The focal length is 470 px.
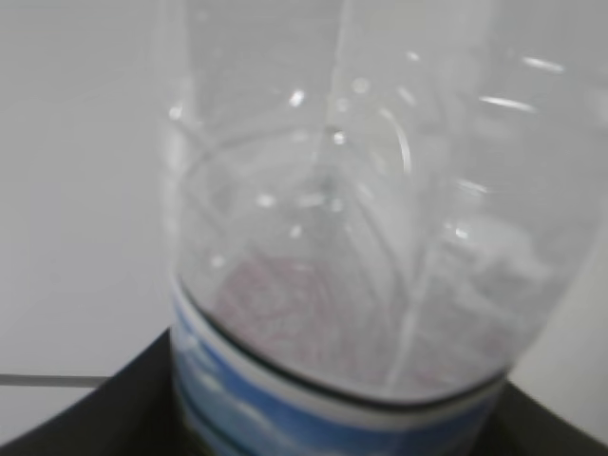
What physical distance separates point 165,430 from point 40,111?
0.932ft

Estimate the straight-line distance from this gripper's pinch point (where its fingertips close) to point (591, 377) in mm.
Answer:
223

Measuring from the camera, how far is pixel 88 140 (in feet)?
1.03

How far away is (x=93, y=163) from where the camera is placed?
320 mm

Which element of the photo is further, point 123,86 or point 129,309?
point 129,309

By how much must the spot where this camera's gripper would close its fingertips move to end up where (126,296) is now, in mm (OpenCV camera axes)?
(-135, 28, 231)

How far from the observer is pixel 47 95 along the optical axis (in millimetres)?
305

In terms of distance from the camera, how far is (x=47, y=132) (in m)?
0.31

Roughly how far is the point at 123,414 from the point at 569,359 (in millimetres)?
287

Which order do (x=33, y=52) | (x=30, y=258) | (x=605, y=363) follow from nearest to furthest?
(x=605, y=363) → (x=33, y=52) → (x=30, y=258)

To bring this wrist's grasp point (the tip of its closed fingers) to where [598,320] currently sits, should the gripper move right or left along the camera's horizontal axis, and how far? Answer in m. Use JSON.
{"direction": "right", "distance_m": 0.161}

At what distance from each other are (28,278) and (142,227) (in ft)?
0.29

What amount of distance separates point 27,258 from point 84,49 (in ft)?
0.49

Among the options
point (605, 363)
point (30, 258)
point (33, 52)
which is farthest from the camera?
point (30, 258)

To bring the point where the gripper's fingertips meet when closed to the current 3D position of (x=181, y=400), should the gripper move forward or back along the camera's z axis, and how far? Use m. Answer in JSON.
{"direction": "back", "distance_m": 0.025}

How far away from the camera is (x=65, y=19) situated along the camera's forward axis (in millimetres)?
295

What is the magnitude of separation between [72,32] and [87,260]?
154mm

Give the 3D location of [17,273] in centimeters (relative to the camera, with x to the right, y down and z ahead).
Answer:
(-20.4, 4.4, 33.5)

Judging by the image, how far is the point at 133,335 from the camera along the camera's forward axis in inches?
13.81

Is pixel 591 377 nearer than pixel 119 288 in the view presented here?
Yes

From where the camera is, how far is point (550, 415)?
0.08m

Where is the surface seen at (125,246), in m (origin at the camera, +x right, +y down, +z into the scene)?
(-0.130, 0.025, 0.342)

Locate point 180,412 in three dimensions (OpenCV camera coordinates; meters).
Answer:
(-0.025, 0.040, 0.095)

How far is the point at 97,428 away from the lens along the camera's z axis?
0.231 ft

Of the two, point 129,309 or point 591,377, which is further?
point 129,309

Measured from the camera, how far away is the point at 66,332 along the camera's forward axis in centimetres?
34.7

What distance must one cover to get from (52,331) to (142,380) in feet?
1.02
